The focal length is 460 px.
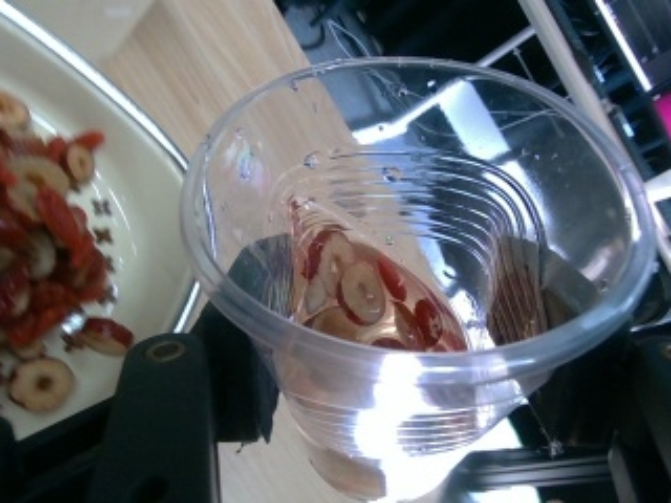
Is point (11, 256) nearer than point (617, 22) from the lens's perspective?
Yes

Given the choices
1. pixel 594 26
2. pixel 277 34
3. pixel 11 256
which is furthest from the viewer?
pixel 594 26

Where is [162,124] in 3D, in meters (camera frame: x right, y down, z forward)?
(-0.126, -0.092, 0.334)

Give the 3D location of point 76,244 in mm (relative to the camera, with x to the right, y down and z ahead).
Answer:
(-76, -2, 135)

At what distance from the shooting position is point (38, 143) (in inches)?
6.21

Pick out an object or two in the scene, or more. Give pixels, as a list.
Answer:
- clear plastic cup (418,260)

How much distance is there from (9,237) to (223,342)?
3.22 inches

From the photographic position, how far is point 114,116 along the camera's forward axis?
0.545 feet

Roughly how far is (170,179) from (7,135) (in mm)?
52

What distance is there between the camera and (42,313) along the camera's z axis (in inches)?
5.22

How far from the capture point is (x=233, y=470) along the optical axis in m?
0.275

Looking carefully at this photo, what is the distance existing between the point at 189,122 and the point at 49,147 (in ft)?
0.674

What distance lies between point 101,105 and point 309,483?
26.4cm

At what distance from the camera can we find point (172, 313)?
0.493 feet

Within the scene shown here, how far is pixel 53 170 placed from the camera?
0.141 m

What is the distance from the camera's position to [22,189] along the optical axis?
0.125 m

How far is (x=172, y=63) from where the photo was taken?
365mm

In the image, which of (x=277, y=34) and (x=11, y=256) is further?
(x=277, y=34)
